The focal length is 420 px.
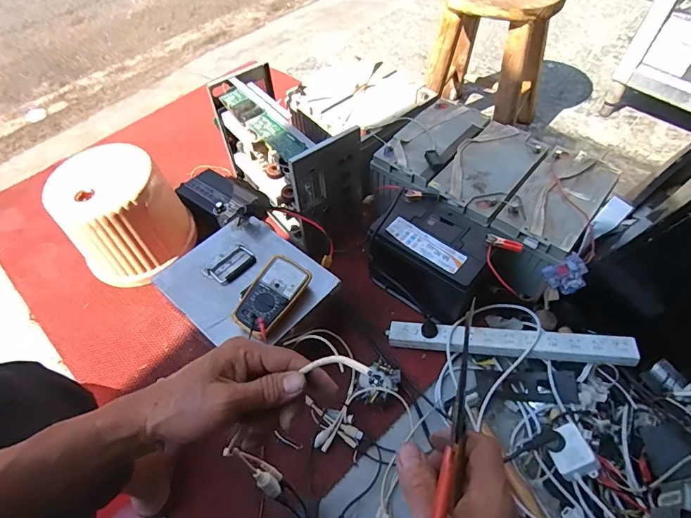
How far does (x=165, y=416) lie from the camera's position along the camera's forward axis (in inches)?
12.61

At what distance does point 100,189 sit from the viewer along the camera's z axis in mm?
964

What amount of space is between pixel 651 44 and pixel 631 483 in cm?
122.5

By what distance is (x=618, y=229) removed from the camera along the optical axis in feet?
2.964

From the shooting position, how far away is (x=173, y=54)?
191.6cm

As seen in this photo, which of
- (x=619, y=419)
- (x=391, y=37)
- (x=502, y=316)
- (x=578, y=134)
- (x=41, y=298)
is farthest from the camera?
(x=391, y=37)

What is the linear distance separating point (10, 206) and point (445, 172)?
1290 millimetres

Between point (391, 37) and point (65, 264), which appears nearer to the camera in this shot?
point (65, 264)

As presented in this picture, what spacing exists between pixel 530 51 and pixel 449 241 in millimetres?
748

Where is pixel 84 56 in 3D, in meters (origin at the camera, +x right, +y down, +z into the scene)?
(-1.156, -0.897, 1.876)

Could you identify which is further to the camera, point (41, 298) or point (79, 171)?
point (41, 298)

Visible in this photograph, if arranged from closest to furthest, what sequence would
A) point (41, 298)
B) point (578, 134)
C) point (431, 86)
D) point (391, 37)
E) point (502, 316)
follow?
point (502, 316) → point (41, 298) → point (431, 86) → point (578, 134) → point (391, 37)

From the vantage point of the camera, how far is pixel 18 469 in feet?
0.992

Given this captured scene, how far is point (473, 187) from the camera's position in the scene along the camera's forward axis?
972 millimetres

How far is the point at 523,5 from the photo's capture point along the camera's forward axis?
1017mm

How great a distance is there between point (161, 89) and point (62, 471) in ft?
5.754

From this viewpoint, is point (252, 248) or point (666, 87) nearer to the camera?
point (252, 248)

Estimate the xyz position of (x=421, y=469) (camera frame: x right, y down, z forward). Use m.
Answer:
(0.054, 0.149, 0.299)

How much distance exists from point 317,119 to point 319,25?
106.5 cm

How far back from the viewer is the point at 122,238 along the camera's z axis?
0.974 m

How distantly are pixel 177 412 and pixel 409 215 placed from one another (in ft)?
2.318

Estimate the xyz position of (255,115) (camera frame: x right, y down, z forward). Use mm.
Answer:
(-212, -336, 992)

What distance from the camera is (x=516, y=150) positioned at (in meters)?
1.039
